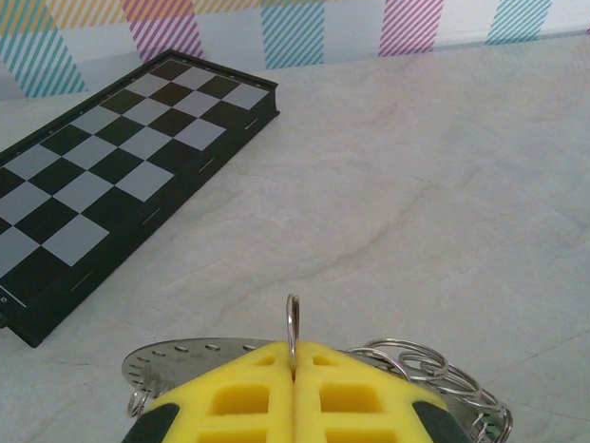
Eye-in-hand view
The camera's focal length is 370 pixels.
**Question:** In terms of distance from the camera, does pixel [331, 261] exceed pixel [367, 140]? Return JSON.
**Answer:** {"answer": false}

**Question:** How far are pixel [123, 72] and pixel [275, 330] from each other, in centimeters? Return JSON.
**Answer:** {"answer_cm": 44.0}

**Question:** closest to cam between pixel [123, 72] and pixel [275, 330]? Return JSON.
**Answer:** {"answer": "pixel [275, 330]"}

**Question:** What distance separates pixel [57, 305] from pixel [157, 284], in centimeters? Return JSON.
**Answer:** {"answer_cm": 7.6}

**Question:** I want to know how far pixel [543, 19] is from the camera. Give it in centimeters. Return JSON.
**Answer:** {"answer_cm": 57.6}

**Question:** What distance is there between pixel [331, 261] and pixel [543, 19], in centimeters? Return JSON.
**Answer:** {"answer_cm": 55.1}

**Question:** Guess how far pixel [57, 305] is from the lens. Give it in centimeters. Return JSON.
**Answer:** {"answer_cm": 29.0}

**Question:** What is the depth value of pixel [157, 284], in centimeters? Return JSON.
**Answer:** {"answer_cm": 32.5}

